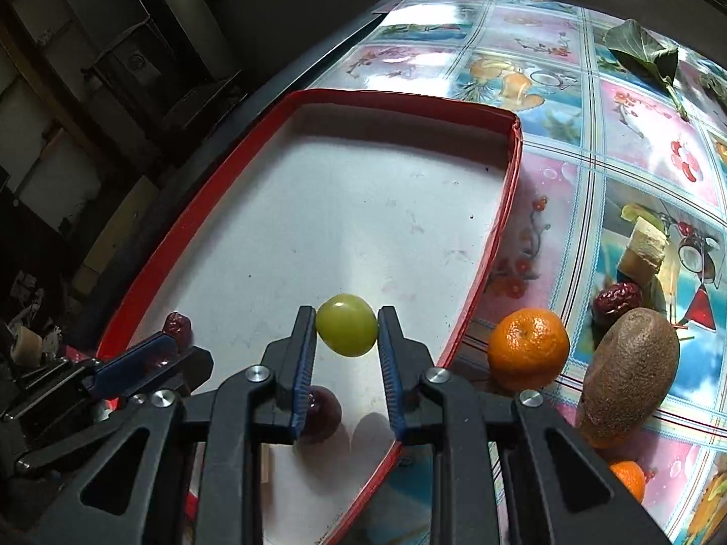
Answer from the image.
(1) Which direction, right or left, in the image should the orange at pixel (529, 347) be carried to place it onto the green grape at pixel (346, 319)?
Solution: Left
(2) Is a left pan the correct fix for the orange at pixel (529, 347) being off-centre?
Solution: No
